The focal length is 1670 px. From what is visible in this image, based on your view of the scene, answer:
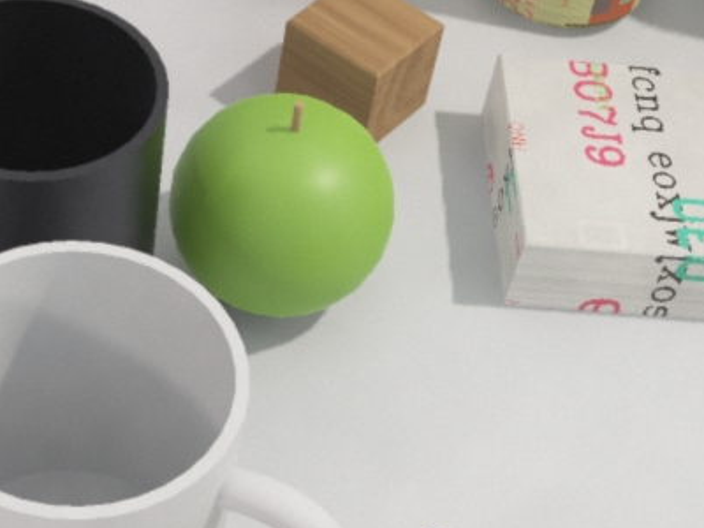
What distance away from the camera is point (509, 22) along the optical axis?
0.61m

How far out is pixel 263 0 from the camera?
60.0 cm

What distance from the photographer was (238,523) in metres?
0.45

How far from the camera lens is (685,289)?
0.52 m

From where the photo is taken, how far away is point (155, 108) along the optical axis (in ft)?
1.38

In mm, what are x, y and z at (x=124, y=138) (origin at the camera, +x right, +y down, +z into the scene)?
(-64, -35, 466)

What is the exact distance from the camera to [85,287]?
39.4 cm

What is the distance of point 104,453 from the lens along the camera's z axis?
17.47 inches

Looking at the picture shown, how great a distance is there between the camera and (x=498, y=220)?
53.5 cm

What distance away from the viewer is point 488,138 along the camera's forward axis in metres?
0.56
